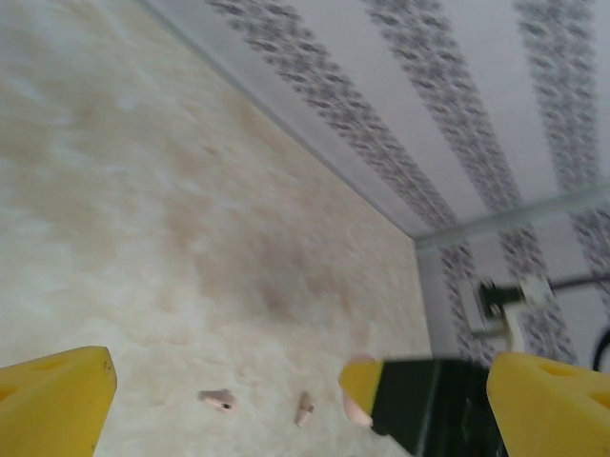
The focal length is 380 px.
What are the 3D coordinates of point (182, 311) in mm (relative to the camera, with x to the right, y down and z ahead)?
(-96, 66, 310)

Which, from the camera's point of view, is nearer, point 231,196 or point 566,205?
point 231,196

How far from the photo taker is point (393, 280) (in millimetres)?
704

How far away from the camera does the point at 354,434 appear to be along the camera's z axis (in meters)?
0.456

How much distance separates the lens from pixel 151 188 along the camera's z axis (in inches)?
12.58

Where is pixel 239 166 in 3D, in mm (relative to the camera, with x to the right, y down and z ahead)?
(-67, -75, 427)

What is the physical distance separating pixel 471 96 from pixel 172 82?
1.339 ft

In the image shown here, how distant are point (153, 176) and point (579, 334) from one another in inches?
30.32

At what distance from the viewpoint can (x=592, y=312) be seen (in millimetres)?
679

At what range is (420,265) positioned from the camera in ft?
3.006

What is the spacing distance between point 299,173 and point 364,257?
0.191 metres

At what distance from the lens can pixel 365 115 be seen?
563mm

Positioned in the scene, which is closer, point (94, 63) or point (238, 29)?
point (94, 63)

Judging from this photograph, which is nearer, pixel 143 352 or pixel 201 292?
pixel 143 352

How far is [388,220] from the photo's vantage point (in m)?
0.849

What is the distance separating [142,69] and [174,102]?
0.131 feet

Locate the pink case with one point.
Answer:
[355, 412]

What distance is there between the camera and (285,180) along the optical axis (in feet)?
1.632
